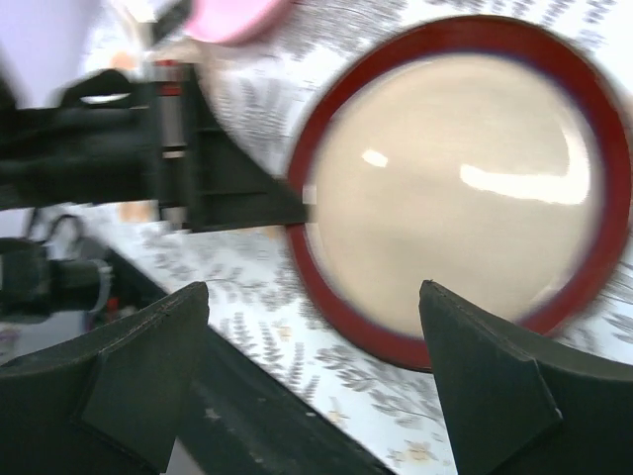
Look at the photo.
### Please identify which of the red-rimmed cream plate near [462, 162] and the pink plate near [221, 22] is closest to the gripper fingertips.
The red-rimmed cream plate

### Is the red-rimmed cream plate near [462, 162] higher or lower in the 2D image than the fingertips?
Higher

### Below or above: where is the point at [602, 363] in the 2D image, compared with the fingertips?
Below

